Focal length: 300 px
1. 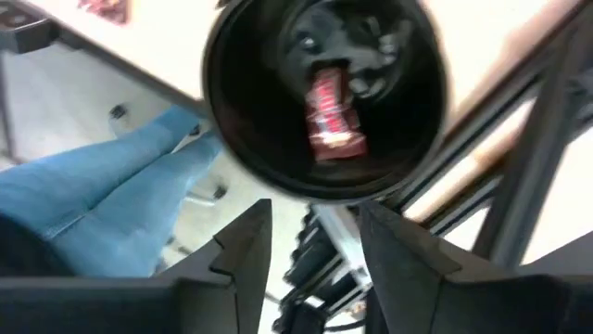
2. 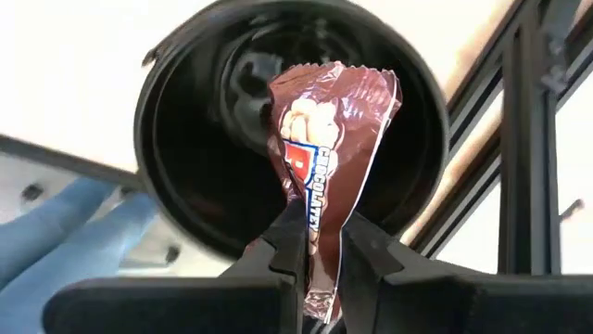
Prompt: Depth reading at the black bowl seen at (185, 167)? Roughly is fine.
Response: 178 millimeters

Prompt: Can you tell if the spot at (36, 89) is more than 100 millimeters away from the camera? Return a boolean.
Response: true

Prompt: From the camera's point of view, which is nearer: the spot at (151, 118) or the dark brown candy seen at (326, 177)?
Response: the dark brown candy seen at (326, 177)

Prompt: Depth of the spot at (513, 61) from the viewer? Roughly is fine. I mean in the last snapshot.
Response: 200 millimeters

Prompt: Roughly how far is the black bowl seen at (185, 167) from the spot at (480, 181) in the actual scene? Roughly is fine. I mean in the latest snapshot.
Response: 250 millimeters

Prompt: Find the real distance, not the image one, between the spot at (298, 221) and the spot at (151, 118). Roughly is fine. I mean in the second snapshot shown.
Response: 93 millimeters

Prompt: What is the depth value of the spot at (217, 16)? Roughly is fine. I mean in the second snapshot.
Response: 113 millimeters

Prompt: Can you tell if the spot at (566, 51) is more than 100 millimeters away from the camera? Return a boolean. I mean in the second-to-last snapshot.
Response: true

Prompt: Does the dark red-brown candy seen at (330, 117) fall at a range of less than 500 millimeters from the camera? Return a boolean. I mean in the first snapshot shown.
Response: true

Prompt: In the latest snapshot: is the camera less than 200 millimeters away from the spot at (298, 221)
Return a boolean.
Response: true

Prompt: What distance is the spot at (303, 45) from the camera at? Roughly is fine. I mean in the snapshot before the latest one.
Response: 269 millimeters

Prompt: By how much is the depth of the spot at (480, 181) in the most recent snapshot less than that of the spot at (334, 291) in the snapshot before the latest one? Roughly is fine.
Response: 173 millimeters

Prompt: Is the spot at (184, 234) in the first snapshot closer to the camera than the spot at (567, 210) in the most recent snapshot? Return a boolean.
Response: false

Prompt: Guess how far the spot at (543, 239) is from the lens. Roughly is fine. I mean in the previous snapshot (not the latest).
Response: 319 millimeters

